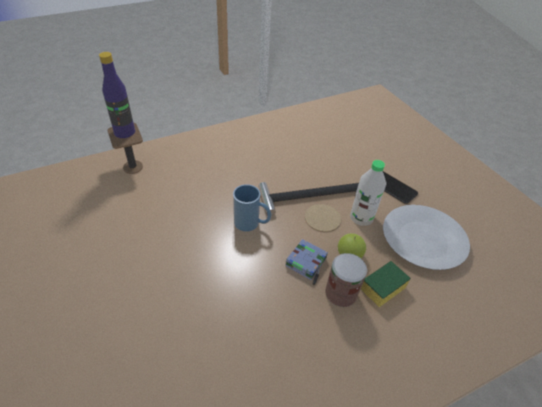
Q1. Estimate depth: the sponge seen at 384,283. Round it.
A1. 93cm

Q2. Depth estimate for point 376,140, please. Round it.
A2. 138cm

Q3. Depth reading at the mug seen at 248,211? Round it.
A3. 101cm

